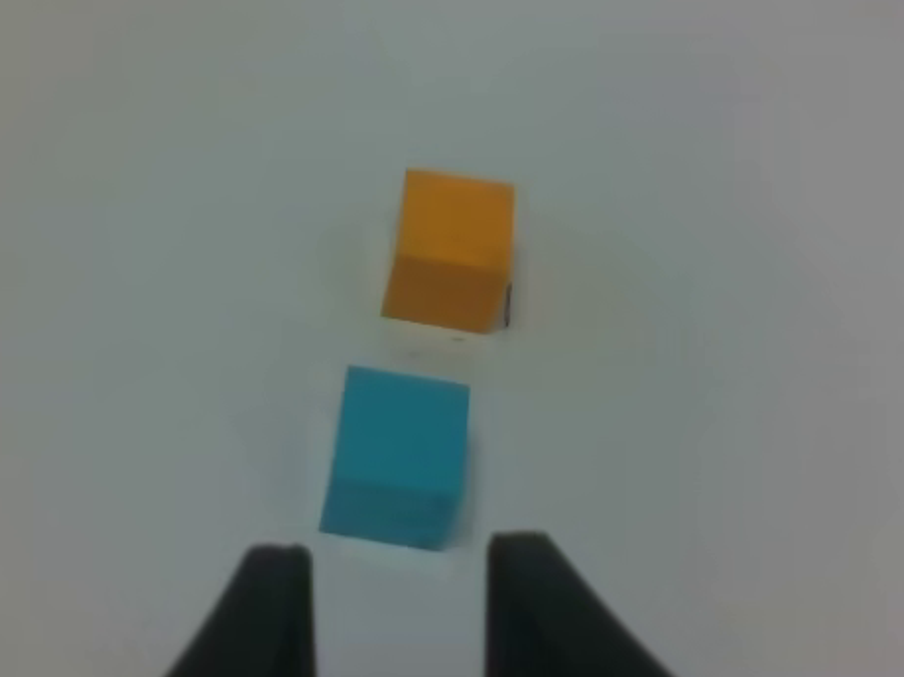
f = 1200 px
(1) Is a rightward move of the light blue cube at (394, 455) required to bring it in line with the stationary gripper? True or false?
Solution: False.
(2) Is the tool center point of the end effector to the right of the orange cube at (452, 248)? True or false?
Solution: False.
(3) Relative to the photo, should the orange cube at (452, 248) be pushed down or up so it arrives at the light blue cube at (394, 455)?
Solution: down
